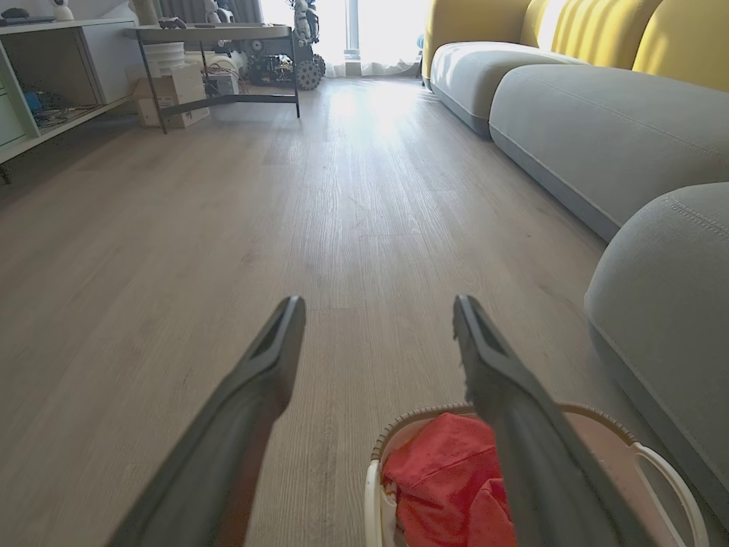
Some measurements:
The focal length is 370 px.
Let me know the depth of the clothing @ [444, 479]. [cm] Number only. 37.2
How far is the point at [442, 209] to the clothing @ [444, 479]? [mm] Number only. 950
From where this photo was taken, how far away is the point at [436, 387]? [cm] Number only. 64.5
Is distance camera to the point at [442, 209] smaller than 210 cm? Yes.
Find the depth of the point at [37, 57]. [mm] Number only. 1617
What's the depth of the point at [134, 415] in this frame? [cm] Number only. 62.5
